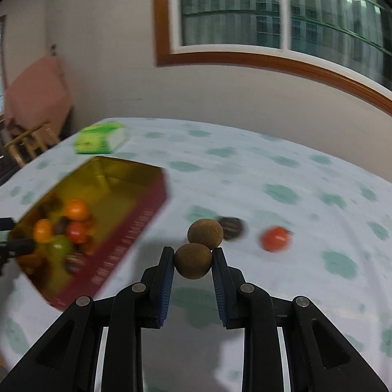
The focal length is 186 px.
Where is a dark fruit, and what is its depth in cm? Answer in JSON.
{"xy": [231, 226], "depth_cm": 21.3}
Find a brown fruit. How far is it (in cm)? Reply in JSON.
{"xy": [192, 260], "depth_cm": 10.9}
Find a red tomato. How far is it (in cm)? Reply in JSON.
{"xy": [275, 238], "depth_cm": 20.2}
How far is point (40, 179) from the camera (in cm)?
36.8
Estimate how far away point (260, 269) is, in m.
0.20
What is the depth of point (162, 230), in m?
0.25
